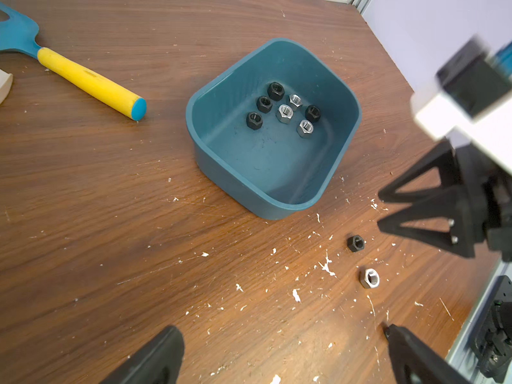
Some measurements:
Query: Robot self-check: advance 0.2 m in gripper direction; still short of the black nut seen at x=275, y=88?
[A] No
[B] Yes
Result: [B]
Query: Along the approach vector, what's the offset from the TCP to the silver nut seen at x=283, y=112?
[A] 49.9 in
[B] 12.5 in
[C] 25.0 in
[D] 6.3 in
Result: [B]
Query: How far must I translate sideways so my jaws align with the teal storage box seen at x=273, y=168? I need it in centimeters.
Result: 1.4 cm to the left
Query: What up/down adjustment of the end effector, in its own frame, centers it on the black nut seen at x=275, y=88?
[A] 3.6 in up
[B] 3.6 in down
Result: [A]
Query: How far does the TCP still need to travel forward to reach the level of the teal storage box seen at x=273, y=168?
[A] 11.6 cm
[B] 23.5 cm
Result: [B]
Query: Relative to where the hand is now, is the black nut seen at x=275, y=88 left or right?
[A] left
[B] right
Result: [A]
